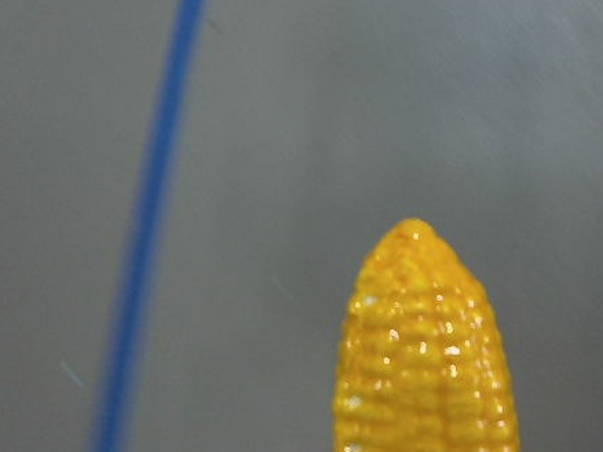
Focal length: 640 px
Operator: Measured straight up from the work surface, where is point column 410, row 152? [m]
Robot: 0.000 meters.
